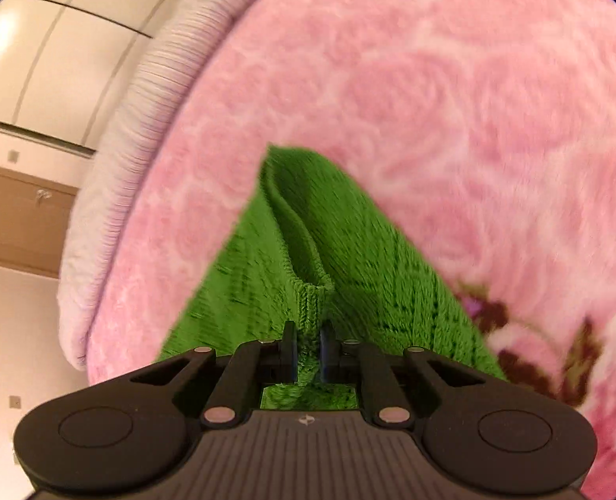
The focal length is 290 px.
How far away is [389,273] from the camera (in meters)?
0.175

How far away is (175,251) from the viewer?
1.563 feet

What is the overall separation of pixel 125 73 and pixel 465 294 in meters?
2.178

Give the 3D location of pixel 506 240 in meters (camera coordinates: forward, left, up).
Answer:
(0.148, -0.120, 0.007)

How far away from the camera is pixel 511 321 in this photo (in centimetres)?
13.5

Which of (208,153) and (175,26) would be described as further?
(175,26)

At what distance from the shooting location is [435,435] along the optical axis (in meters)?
0.046

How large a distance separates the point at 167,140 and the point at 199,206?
35.6 centimetres

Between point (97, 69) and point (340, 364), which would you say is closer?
point (340, 364)

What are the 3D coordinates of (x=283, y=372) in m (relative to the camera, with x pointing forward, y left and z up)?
(0.091, 0.008, -0.041)

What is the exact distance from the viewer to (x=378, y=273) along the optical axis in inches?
7.05

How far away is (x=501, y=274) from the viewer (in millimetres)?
146

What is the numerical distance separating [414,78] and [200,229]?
354 millimetres

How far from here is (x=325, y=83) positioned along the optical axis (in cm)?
29.5

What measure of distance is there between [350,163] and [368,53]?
14.7 cm

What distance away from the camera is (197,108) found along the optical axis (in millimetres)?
557

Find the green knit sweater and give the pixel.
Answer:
[330, 251]

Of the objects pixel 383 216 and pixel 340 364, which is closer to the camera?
pixel 340 364
